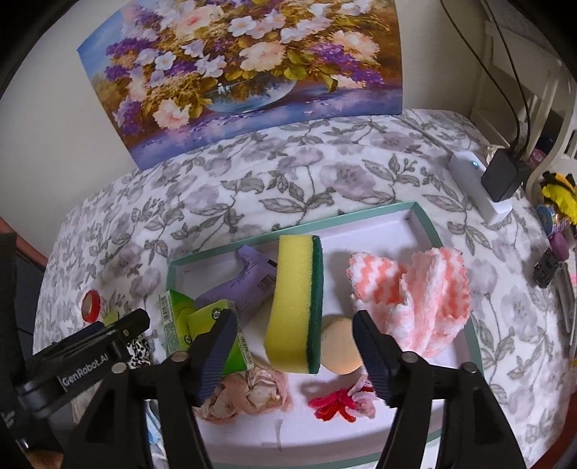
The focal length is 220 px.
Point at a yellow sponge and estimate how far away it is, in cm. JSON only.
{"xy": [293, 331], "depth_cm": 13.0}
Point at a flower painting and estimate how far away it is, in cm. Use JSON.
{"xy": [183, 98], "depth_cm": 30.3}
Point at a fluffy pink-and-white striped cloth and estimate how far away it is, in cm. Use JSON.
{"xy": [419, 302], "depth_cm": 15.3}
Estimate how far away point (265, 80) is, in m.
0.296
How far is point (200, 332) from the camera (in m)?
0.177
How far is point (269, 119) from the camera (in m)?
0.360
